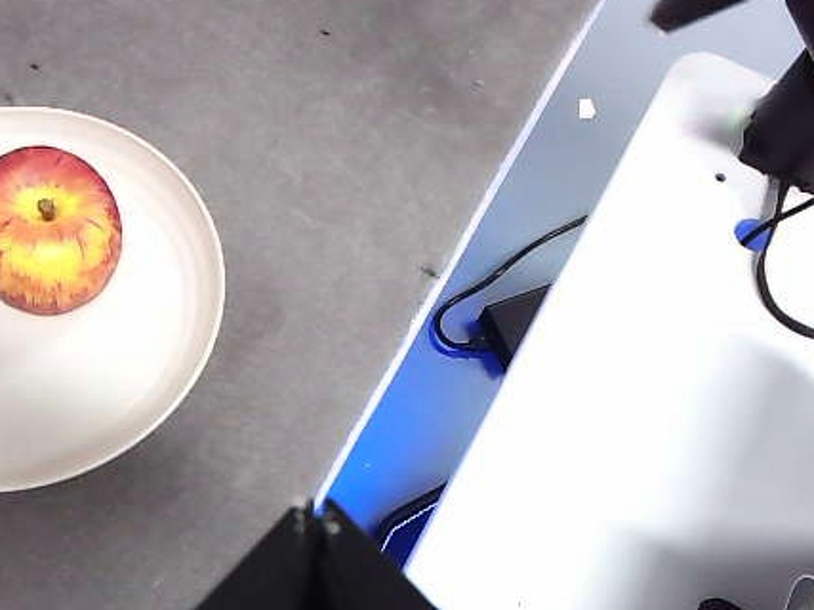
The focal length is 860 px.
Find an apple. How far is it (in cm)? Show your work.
Location: (40, 214)
Endpoints: (5, 153), (80, 303)
Apparent span = sqrt((80 - 5)^2 + (303 - 153)^2) = 168 px
Physical span: about 7.9 cm
Distance = focal length * physical span / apparent span = 860 * 7.9 / 168 = 40.4 cm
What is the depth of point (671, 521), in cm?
42.0
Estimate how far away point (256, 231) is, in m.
0.464
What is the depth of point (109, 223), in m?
0.428
